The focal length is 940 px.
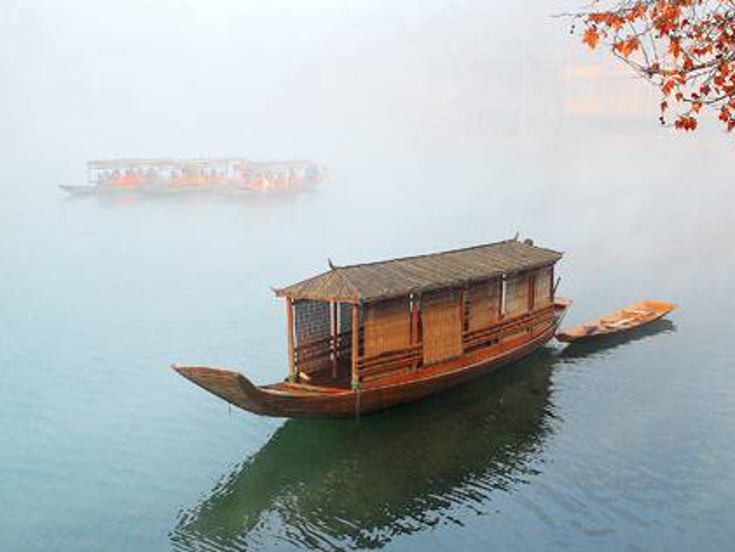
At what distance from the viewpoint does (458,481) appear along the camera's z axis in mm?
14830

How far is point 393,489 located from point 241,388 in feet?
9.20

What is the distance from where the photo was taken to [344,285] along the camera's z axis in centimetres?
1647

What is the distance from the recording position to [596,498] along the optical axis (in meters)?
14.2

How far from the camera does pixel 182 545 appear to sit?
41.9ft

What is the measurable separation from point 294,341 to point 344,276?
4.84 ft

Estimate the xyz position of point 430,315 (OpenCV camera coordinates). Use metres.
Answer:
(1.13, 0.73, 17.50)

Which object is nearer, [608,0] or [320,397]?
[320,397]

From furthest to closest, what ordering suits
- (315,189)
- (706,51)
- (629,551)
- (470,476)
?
(315,189) > (470,476) > (629,551) > (706,51)

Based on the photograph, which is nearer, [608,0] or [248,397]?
[248,397]

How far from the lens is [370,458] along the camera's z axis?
15602 millimetres

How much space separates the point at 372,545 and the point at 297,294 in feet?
16.8

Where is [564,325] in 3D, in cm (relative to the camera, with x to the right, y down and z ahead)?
(496, 128, 2439)

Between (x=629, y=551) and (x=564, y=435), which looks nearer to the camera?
(x=629, y=551)

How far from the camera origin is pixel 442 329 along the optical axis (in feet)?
58.6

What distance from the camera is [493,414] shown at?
17.7 m

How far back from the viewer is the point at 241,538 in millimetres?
13016

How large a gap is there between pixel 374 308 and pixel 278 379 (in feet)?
14.6

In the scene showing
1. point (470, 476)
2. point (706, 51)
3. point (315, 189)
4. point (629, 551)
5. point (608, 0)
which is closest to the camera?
point (706, 51)

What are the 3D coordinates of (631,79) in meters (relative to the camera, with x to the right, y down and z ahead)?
(18.88, -14.18, 69.71)

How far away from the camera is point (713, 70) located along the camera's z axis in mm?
9752

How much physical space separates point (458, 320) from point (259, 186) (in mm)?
35276

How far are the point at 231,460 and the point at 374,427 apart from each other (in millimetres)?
2651
